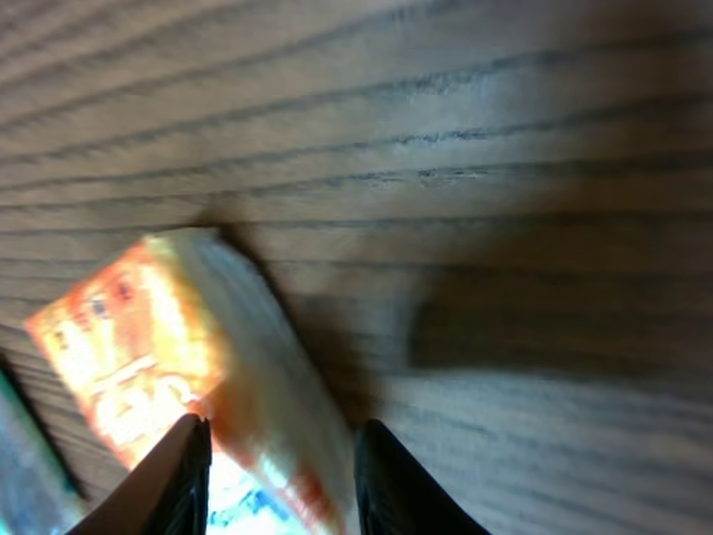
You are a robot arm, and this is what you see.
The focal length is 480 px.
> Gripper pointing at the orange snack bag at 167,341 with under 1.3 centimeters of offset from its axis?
No
